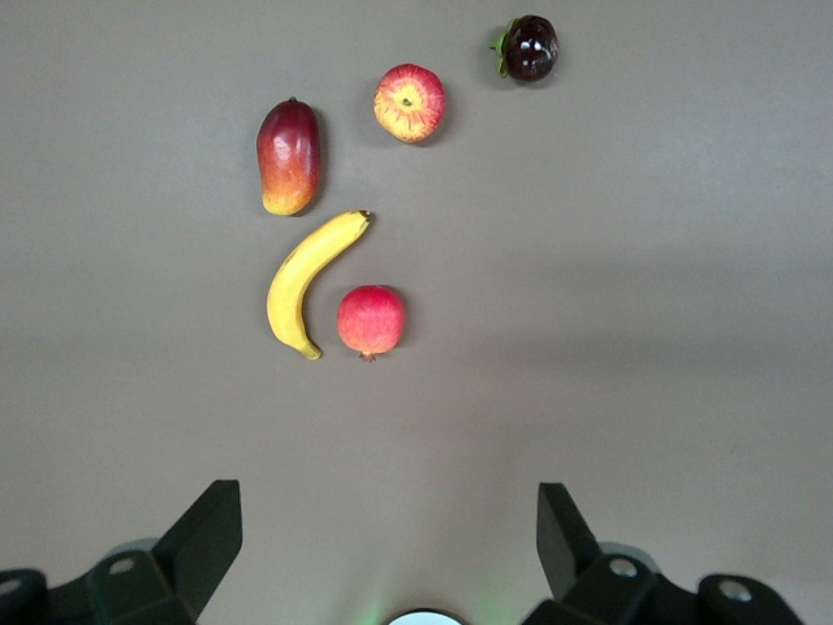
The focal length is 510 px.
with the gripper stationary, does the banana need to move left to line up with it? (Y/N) N
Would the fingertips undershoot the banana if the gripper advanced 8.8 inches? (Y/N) Y
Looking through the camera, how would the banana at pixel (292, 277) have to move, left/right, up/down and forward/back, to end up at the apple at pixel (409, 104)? right 5.3 inches, up 6.6 inches and back 2.7 inches
